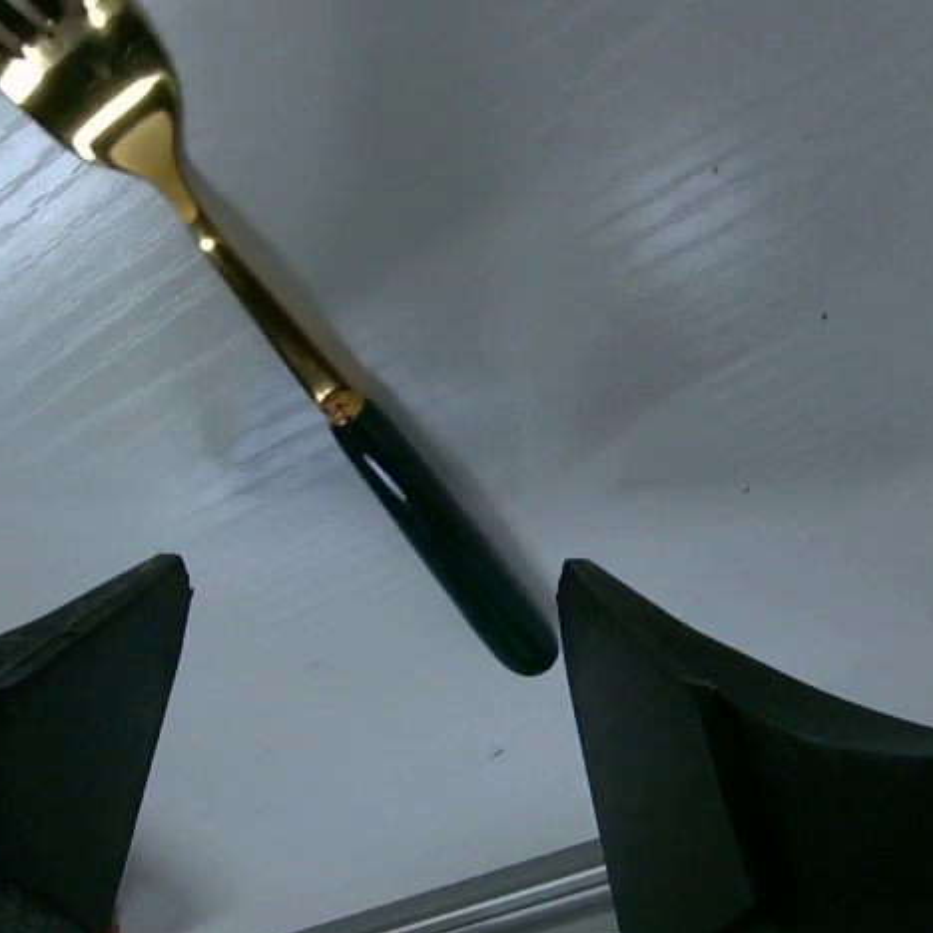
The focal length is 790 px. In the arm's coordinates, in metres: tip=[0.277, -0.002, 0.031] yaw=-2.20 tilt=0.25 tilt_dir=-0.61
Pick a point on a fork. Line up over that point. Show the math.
Fork: pixel (84, 64)
Spot straight below the gripper: (374, 504)
Error right in the picture ≈ -0.041 m
Error up in the picture ≈ 0.085 m
Picture right, in the arm's axes = (cos(yaw), sin(yaw)) = (cos(-2.20), sin(-2.20)) = (-0.589, -0.808)
Picture up, in the arm's axes = (-sin(yaw), cos(yaw)) = (0.808, -0.589)
Move = error right * picture right + error up * picture up = -0.041 * (-0.589, -0.808) + 0.085 * (0.808, -0.589) = (0.093, -0.017) m
New position = tip + move = (0.277, -0.002) + (0.093, -0.017) = (0.370, -0.019) m
Length of the move = sqrt(0.093^2 + (-0.017)^2) = 0.095 m
Lined up already (within 0.02 m)? 0.095 >= 0.02, so no
